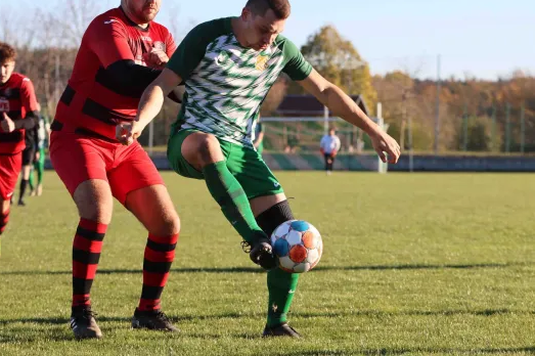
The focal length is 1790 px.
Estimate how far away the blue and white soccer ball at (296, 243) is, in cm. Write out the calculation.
Edge pixels: (296, 219), (296, 273)
Actual size ≈ 29.5 cm
Size in pixels = 273 − 219 = 54 px
Depth = focal length × actual size / size in pixels = 1790 × 29.5 / 54 = 977.9 cm
